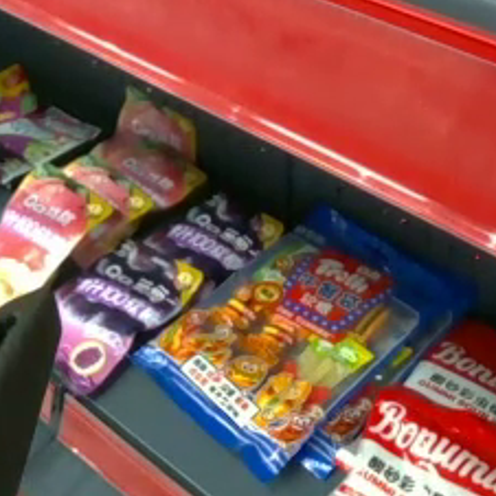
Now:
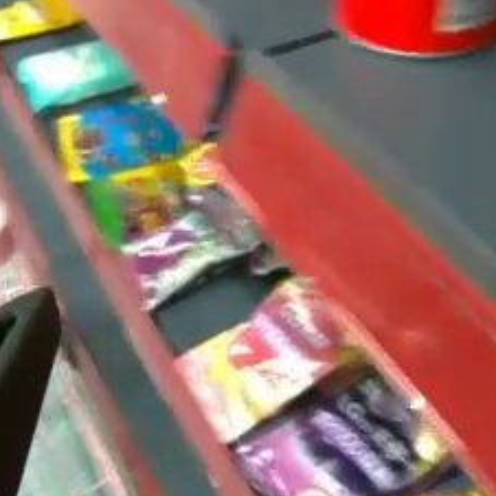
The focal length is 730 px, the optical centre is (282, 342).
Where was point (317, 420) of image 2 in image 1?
[80, 287]
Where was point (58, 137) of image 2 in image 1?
out of view
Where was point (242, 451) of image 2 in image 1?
hidden
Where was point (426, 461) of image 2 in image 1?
[187, 292]
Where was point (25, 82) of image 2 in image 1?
out of view
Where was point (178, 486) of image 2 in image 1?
hidden
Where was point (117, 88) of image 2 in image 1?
out of view
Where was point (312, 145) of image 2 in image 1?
out of view
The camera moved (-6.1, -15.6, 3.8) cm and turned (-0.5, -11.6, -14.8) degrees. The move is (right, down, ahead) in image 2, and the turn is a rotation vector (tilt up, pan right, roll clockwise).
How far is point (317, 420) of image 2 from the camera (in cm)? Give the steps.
Same point in image 1: (80, 287)
Lens distortion: small
Corrected for the turn = (80, 287) rotated by (0.5, 11.6, 14.8) degrees = (252, 253)
Shift in y = 253 − 420 = -167 px
Pixels from centre = 253 − 342 = -89 px
Depth = (focal length × move down − pixels from centre × move ahead) / shift = (730 × (-15.6) − (-89) × 3.8) / (-167) = (-11388 − (-338.2)) / (-167) = -11049.8 / (-167) = 66.2 cm
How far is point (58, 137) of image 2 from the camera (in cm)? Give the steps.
Same point in image 1: out of view, so can't triangulate
Estimated depth ≈ 91.4 cm
